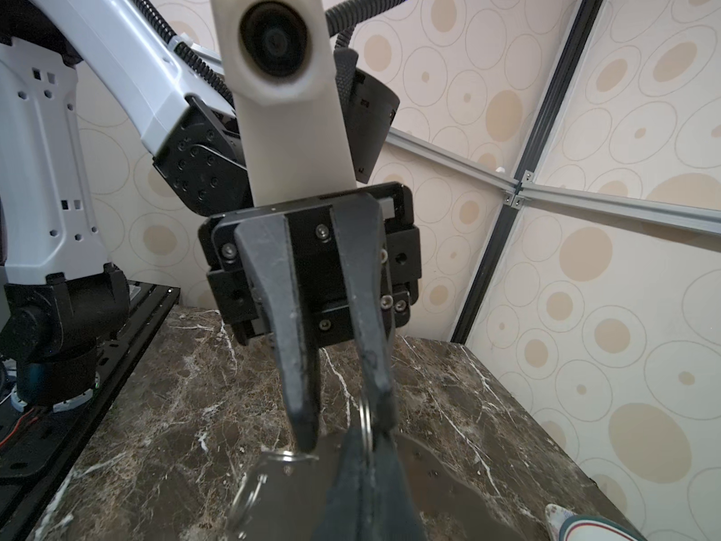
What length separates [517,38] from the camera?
66.8cm

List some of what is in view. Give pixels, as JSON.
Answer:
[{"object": "thin round wire split ring", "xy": [367, 428]}]

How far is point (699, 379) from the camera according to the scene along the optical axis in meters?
0.42

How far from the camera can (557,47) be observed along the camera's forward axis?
2.294 feet

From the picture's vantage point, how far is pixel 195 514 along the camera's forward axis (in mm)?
292

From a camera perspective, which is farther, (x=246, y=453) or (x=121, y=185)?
(x=121, y=185)

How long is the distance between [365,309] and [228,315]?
0.09 meters

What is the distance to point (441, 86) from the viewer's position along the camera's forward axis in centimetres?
66.0

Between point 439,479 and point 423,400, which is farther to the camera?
point 423,400

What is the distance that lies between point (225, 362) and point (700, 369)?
28.11 inches

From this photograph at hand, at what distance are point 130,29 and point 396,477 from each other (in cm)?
29.5

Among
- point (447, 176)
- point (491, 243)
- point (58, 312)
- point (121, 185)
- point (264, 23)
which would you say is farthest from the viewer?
point (491, 243)

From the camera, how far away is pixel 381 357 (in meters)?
0.08

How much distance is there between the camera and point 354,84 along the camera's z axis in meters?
0.18

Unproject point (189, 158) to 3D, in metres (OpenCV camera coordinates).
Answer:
(-0.117, -0.071, 0.209)

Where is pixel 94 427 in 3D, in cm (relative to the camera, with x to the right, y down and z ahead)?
(-29.5, 16.3, 34.6)

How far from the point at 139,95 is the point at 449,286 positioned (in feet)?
2.49

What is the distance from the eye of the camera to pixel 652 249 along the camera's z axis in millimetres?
500
